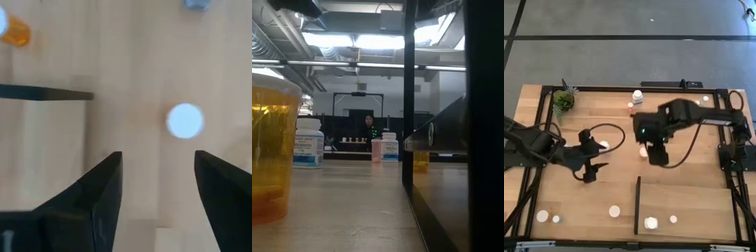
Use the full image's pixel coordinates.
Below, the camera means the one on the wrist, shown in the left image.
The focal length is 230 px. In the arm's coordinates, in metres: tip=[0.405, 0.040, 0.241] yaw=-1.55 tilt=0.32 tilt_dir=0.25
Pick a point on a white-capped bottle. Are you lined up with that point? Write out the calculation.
White-capped bottle: pixel (184, 120)
Spot straight below the gripper: (156, 130)
Gap right in the image: about 0.034 m
Gap up in the image: about 0.017 m
Image right, in the arm's axes = (cos(yaw), sin(yaw)) = (cos(-1.55), sin(-1.55)) = (0.021, -1.000)
Image up, in the arm's axes = (-sin(yaw), cos(yaw)) = (1.000, 0.021)
Move = gap right * image right + gap up * image up = 0.034 * (0.021, -1.000) + 0.017 * (1.000, 0.021) = (0.018, -0.034) m
New position = tip + move = (0.405, 0.040) + (0.018, -0.034) = (0.423, 0.006) m
Distance to move = sqrt(0.018^2 + (-0.034)^2) = 0.038 m
Lined up (within 0.02 m)? 0.038 >= 0.02, so no
